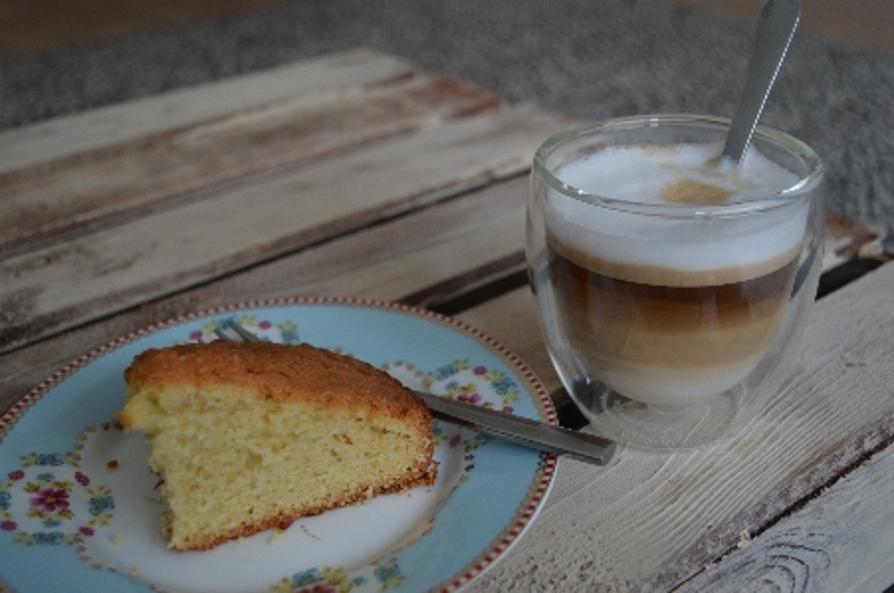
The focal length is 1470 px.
What's the range from the camera to the dessert fork?
1. 5.9 cm 2. 45.7 cm 3. 11.7 cm 4. 23.1 cm
Answer: 2. 45.7 cm
Of the two, the glass rim and point x=439, y=278, which is closest to the camera?
1. the glass rim 2. point x=439, y=278
Answer: 1. the glass rim
need distance the slice of cake at x=270, y=433 to the dessert fork at x=492, y=421
1. 4.1 cm 2. 6.9 cm 3. 2.4 cm
Answer: 2. 6.9 cm
For the log: distance between the milk foam at x=672, y=231 and the glass rim at x=684, y=209?
Answer: 0.9 cm.
